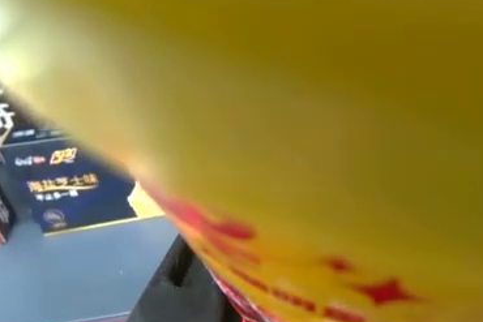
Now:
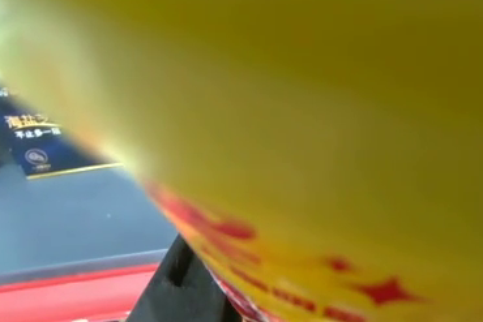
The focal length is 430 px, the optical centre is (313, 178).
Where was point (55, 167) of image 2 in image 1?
[71, 224]
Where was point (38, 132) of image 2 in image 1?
[57, 195]
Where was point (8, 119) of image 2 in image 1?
[30, 184]
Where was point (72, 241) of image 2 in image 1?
[88, 298]
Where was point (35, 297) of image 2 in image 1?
out of view
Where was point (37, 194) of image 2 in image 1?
[54, 251]
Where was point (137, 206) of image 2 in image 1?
[148, 262]
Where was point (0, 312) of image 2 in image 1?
out of view
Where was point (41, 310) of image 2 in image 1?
out of view
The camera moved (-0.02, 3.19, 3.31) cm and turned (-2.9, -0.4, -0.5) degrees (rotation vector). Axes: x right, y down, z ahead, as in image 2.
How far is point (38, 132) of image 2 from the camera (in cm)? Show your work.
Same point in image 1: (57, 195)
Lens distortion: small
With the camera's turn undone = (57, 195) rotated by (2.9, 0.4, 0.5) degrees = (61, 171)
Disparity in y = 171 - 132 = 39 px
Pixels from centre = 171 - 178 = -7 px
Depth = (focal length · move down - pixels from centre · move ahead) / disparity = (430 · 3.19 - (-7) · 3.31) / 39 = (1371.7 - (-23.17)) / 39 = 1394.87 / 39 = 35.8 cm
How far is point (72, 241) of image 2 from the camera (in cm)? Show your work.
Same point in image 1: (88, 298)
Lens distortion: small
With the camera's turn undone = (88, 298) rotated by (2.9, 0.4, 0.5) degrees = (94, 273)
Disparity in y = 273 - 241 = 32 px
Pixels from centre = 273 - 178 = 95 px
Depth = (focal length · move down - pixels from centre · move ahead) / disparity = (430 · 3.19 - 95 · 3.31) / 32 = (1371.7 - 314.45) / 32 = 1057.25 / 32 = 33.0 cm
